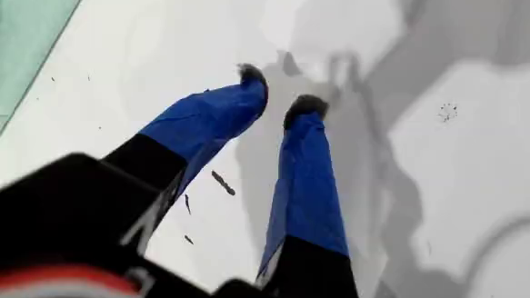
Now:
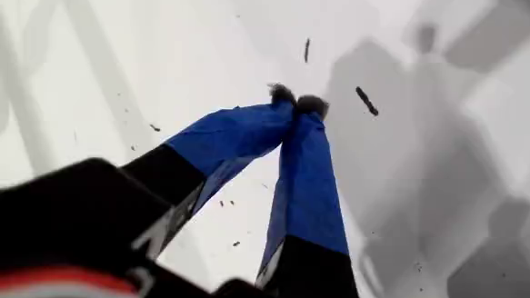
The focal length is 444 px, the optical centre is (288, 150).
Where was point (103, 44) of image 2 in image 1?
out of view
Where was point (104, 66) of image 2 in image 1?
out of view
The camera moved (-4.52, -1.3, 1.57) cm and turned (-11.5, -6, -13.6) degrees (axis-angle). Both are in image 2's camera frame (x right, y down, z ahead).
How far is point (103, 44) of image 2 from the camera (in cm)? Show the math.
In image 1: out of view, so can't triangulate
Depth by eye ≈ 35.4 cm
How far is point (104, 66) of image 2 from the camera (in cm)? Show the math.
In image 1: out of view, so can't triangulate
Depth by eye ≈ 35.9 cm
